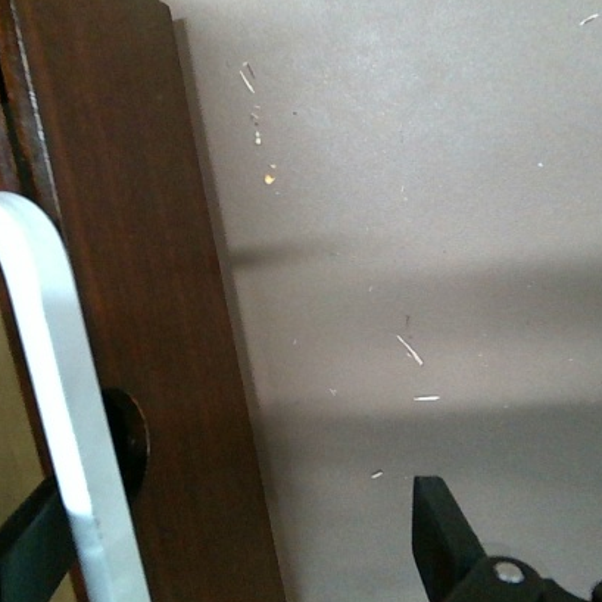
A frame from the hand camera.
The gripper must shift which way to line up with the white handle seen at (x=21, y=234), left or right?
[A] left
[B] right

A

